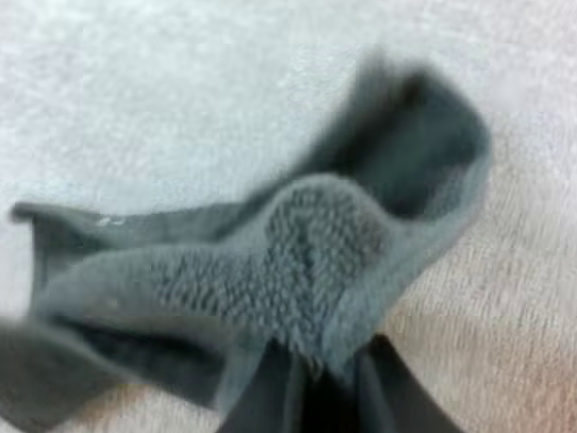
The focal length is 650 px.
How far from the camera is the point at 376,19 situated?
354 millimetres

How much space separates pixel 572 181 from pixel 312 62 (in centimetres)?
14.8

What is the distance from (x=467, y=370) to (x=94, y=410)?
0.183 meters

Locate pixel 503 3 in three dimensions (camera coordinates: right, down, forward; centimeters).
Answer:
(10.8, -10.7, 33.3)

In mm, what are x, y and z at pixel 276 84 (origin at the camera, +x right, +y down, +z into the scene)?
(-7, -73, 361)

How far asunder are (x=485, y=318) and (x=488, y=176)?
0.220 feet

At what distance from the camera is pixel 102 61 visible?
1.334ft

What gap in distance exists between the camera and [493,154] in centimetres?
30.8

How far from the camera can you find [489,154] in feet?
1.002

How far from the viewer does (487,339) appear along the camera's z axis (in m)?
0.281

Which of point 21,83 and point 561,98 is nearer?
point 561,98

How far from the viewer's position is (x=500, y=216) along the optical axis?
297mm

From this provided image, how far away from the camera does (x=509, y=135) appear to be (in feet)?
1.014

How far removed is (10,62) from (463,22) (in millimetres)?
287

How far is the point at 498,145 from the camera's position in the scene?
309 mm

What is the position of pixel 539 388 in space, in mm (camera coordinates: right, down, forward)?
(104, 72, 268)

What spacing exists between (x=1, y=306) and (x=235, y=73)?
0.610 ft

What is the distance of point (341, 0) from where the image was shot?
14.38 inches

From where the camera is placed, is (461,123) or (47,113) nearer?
(461,123)

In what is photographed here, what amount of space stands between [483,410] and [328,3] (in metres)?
0.230
